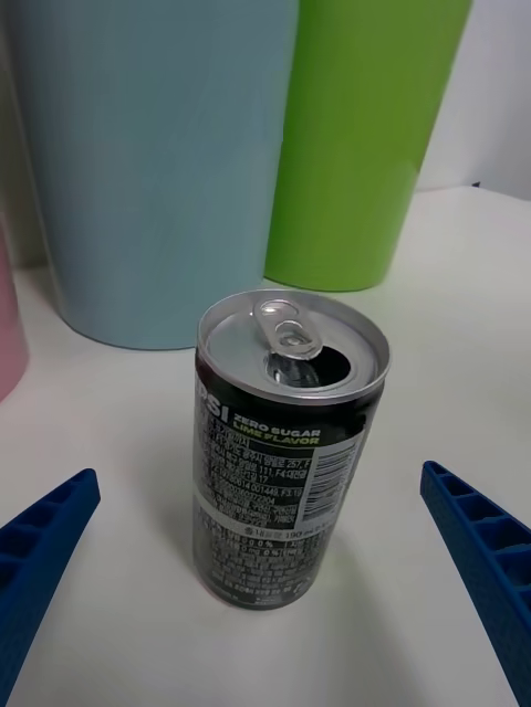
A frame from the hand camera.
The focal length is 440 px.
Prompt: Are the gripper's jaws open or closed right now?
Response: The gripper is open, with its two blue fingers spread apart.

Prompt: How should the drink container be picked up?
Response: Gently and upright, without squeezing hard

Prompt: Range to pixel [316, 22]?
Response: 26.2 centimetres.

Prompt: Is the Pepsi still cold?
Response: Can't tell from a photo

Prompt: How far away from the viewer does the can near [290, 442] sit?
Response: 10.5 centimetres.

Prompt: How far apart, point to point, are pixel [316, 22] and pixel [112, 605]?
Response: 32.3 centimetres.

